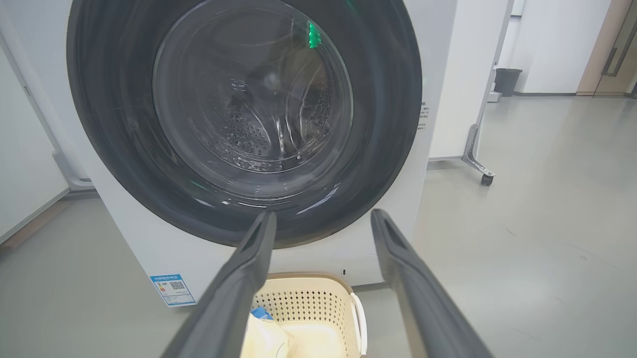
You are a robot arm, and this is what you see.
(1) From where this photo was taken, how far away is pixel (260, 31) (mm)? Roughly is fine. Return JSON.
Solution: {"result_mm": 339}
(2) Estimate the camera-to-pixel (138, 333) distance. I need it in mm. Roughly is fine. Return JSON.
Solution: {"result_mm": 547}
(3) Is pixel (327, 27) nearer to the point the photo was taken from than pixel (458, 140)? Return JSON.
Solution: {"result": true}
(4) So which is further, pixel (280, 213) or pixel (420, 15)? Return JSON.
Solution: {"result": "pixel (280, 213)"}
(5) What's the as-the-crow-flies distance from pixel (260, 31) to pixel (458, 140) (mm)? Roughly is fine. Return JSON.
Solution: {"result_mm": 1087}
